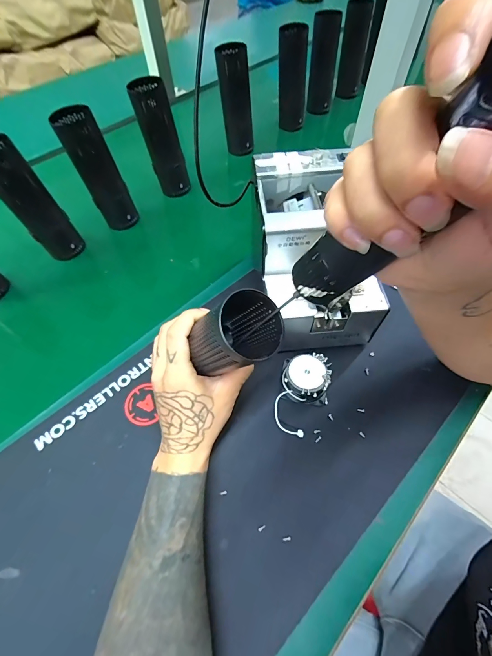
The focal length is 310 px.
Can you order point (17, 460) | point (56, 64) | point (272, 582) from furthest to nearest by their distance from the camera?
1. point (56, 64)
2. point (17, 460)
3. point (272, 582)

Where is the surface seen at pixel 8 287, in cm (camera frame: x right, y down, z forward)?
(-36.2, -6.1, 47.2)

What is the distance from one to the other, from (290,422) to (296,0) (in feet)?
5.614

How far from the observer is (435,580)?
0.349 m

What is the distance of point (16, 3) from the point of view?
129.4cm

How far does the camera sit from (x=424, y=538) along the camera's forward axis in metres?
0.384

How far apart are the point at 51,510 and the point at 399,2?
32.11 inches

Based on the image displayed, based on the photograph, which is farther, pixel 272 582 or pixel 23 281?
pixel 23 281

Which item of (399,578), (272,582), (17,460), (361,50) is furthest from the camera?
(361,50)

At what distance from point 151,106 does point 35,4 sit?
1571 mm

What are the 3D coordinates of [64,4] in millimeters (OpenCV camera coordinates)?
(-815, -1450, 1386)

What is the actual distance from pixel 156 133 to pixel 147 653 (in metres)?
0.600

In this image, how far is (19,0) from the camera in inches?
51.10

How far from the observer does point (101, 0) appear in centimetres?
145.8

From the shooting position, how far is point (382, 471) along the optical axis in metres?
0.313

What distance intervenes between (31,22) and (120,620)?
2083 mm

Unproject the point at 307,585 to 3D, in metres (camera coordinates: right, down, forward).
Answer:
(0.053, 0.220, 0.264)

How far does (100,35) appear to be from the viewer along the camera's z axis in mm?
1544

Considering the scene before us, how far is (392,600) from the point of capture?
1.193 feet

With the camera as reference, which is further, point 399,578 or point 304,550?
point 399,578

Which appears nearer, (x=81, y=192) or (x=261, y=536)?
(x=261, y=536)

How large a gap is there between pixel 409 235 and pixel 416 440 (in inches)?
11.18

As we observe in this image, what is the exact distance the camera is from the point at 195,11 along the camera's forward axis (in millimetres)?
1696
